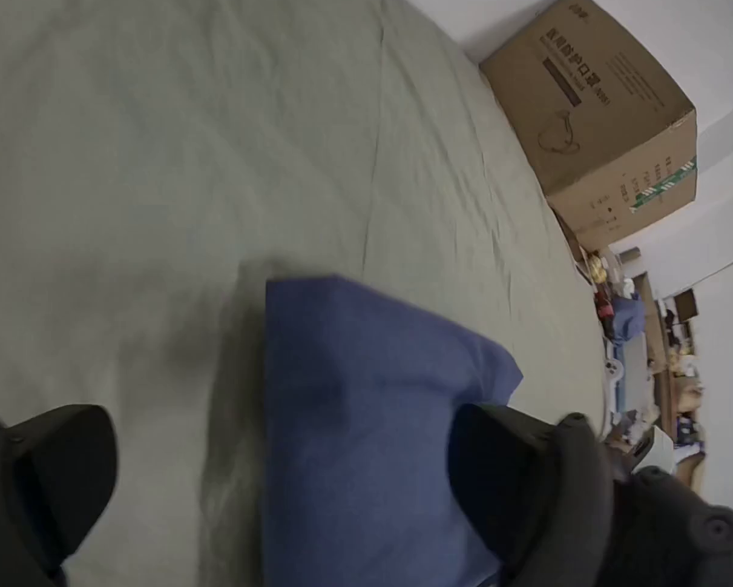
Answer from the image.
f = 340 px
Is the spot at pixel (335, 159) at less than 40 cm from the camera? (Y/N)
Y
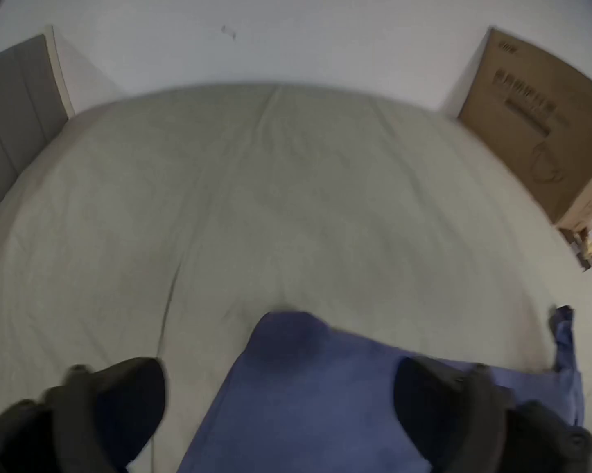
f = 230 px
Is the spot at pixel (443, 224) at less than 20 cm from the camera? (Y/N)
N
